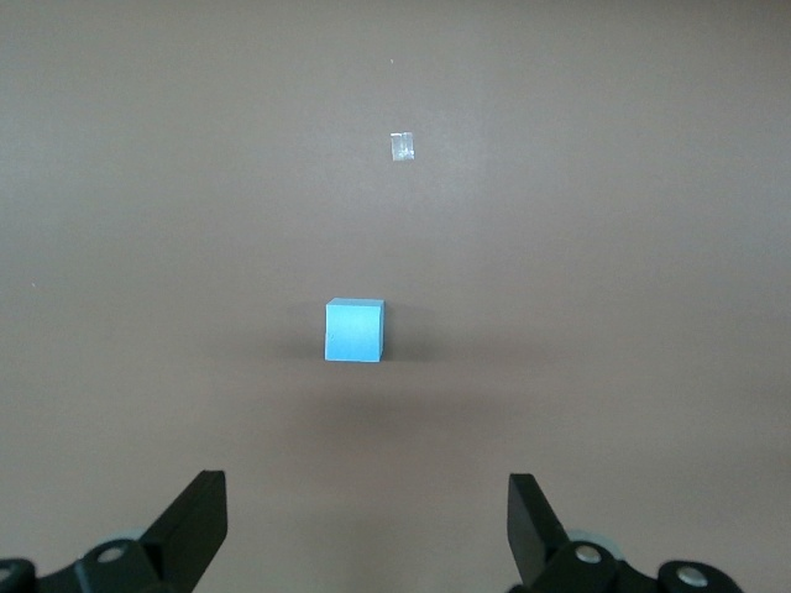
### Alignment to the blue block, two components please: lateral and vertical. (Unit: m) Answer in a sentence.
I'd say 0.037 m left and 0.011 m up.

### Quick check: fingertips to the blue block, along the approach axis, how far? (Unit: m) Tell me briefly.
Estimated 0.352 m.

